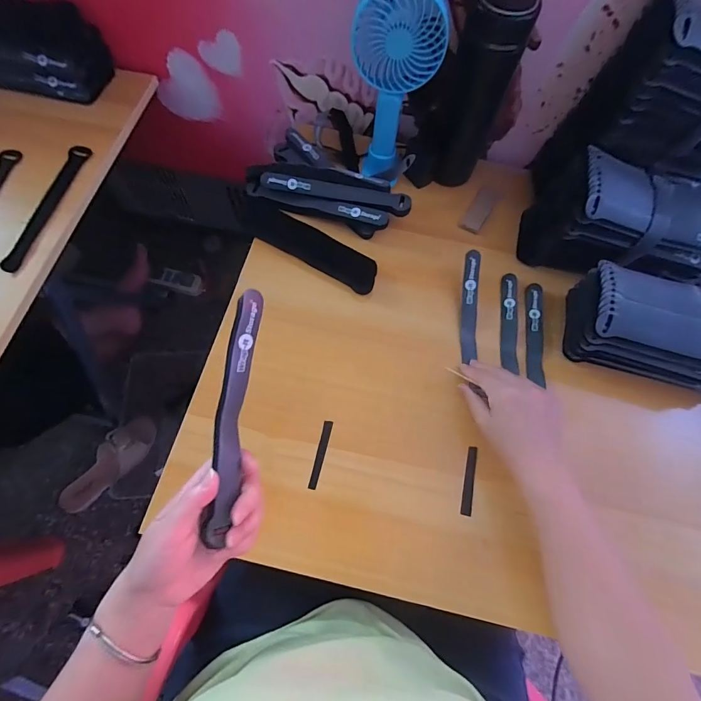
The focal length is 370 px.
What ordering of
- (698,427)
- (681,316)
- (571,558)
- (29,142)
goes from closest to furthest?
(571,558) → (681,316) → (698,427) → (29,142)

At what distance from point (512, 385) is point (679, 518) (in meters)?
0.28

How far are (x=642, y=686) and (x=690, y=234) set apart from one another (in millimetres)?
451

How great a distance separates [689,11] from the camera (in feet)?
1.19

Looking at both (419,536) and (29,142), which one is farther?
(29,142)

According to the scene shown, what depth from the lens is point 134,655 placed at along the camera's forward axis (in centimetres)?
27.5

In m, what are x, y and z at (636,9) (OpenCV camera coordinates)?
(0.330, -0.393, 0.425)

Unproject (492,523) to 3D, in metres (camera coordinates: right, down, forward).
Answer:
(0.157, 0.192, 0.408)

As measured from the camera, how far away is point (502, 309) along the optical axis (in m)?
0.48

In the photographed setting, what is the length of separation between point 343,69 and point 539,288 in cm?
42.0

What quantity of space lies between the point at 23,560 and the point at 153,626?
0.80m

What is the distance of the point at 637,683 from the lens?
0.28 m

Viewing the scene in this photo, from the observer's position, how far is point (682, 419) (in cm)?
45.4

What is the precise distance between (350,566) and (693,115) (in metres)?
0.64

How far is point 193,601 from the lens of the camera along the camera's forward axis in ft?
1.26

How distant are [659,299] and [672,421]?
17.4 cm

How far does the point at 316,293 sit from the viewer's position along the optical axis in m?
0.48

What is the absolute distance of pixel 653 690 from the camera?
0.904 ft

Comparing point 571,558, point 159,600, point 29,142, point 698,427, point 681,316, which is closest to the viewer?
point 159,600

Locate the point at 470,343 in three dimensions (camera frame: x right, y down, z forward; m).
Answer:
(0.149, -0.008, 0.455)

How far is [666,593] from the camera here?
423 millimetres

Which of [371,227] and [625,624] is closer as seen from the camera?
[625,624]

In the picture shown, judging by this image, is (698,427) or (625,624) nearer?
(625,624)
